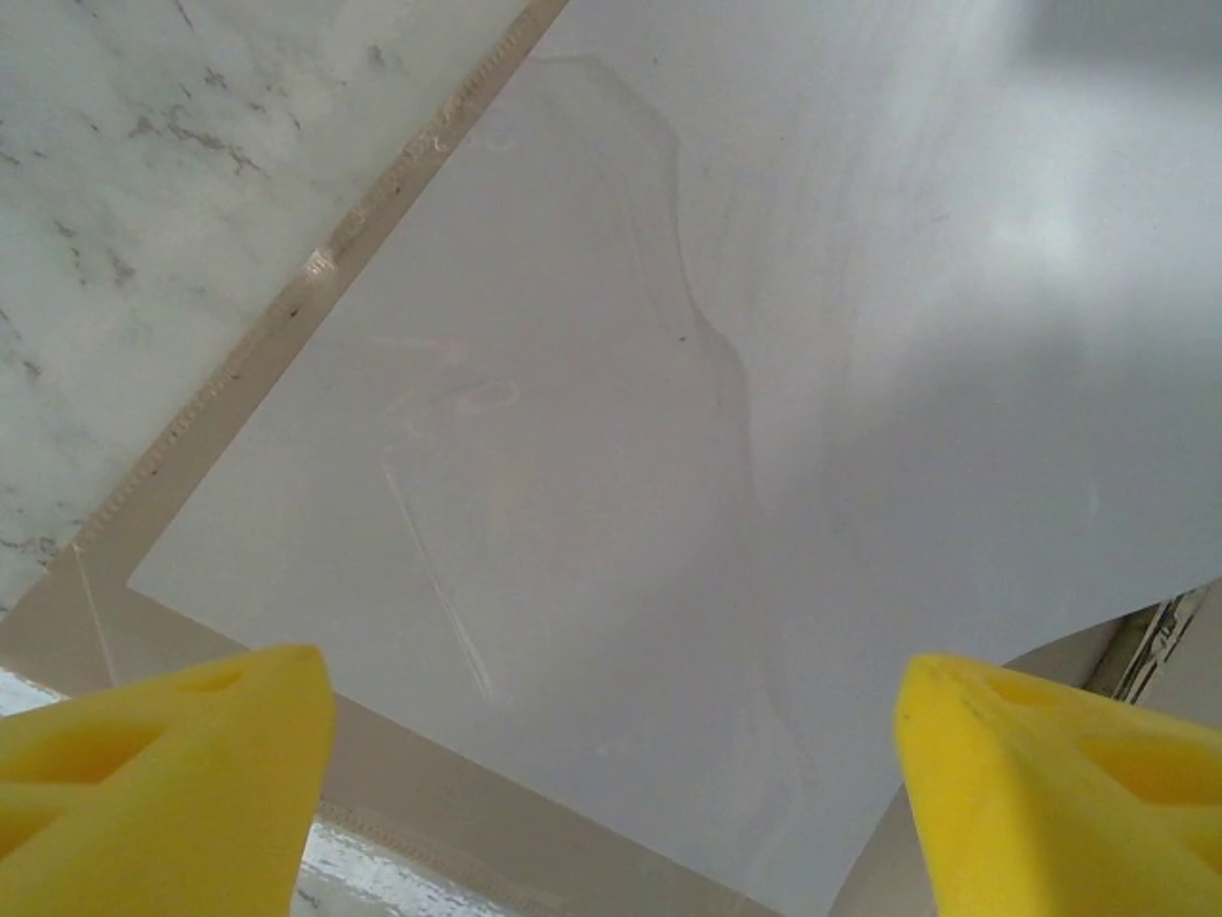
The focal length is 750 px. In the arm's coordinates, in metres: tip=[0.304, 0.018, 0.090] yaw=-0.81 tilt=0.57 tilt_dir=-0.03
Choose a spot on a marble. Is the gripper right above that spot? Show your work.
Marble: pixel (188, 142)
Where the gripper would land: (472, 545)
Gap right in the picture ≈ -0.052 m
Gap up in the picture ≈ 0.081 m
Picture right, in the arm's axes = (cos(yaw), sin(yaw)) = (cos(-0.81), sin(-0.81)) = (0.689, -0.724)
Picture up, in the arm's axes = (-sin(yaw), cos(yaw)) = (0.724, 0.689)
Move = gap right * picture right + gap up * picture up = -0.052 * (0.689, -0.724) + 0.081 * (0.724, 0.689) = (0.023, 0.093) m
Target = tip + move = (0.304, 0.018) + (0.023, 0.093) = (0.327, 0.111) m
Distance to move = sqrt(0.023^2 + 0.093^2) = 0.096 m
Lined up (within 0.02 m)? 0.096 >= 0.02, so no
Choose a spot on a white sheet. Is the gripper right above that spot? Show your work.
White sheet: pixel (778, 363)
Where the gripper would land: (472, 545)
Gap right in the picture ≈ 0.079 m
Gap up in the picture ≈ 0.041 m
Picture right, in the arm's axes = (cos(yaw), sin(yaw)) = (cos(-0.81), sin(-0.81)) = (0.689, -0.724)
Picture up, in the arm's axes = (-sin(yaw), cos(yaw)) = (0.724, 0.689)
Move = gap right * picture right + gap up * picture up = 0.079 * (0.689, -0.724) + 0.041 * (0.724, 0.689) = (0.084, -0.029) m
Target = tip + move = (0.304, 0.018) + (0.084, -0.029) = (0.388, -0.011) m
Distance to move = sqrt(0.084^2 + (-0.029)^2) = 0.089 m
Lined up (within 0.02 m)? 0.089 >= 0.02, so no
